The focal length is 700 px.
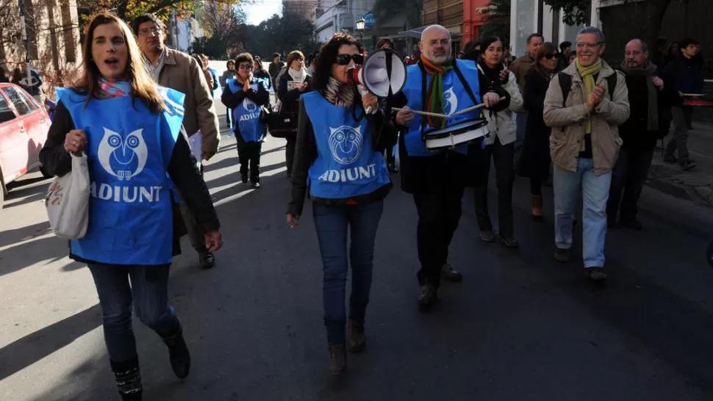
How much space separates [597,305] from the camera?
4941 millimetres

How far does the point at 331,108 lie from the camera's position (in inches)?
148

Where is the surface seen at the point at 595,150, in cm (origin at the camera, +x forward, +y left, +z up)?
(543, -184, 39)

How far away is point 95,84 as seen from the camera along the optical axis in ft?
10.4

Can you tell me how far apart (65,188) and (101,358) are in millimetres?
1537

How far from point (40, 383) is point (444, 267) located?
9.88 ft

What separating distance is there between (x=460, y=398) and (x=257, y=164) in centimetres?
674

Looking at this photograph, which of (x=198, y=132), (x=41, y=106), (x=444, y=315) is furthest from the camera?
(x=41, y=106)

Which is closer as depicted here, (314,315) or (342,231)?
(342,231)

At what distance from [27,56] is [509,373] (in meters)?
15.7

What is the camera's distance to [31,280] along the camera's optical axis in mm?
5941

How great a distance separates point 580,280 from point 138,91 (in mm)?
3766

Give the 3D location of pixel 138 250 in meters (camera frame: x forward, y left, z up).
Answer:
(3.19, 0.99, -0.23)

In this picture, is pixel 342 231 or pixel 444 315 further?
pixel 444 315

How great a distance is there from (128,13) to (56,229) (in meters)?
20.8

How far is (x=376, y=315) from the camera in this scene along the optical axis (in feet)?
15.8

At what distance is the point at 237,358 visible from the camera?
4.15 metres

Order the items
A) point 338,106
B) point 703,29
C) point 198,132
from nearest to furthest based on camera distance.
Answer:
point 338,106 < point 198,132 < point 703,29

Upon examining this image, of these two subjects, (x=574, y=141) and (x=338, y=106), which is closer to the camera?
(x=338, y=106)

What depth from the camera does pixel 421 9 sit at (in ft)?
171

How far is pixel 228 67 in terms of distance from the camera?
64.4 ft

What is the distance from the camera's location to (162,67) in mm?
5547

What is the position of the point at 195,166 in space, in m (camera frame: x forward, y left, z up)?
(3.44, 0.78, 0.17)
